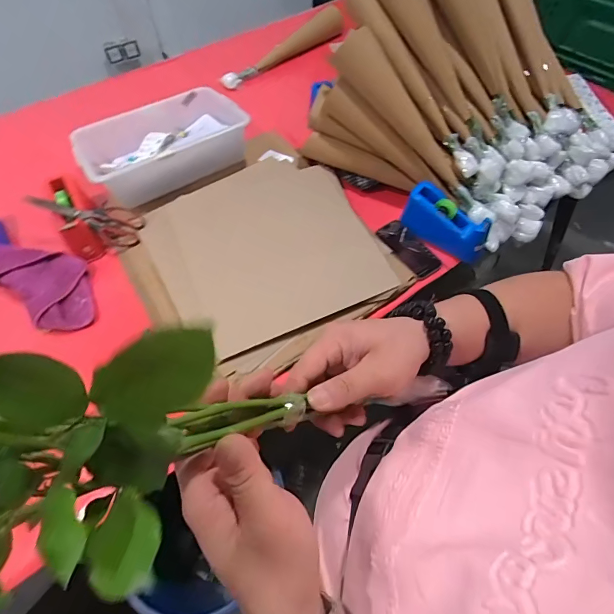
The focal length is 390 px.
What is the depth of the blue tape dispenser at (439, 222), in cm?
90.2
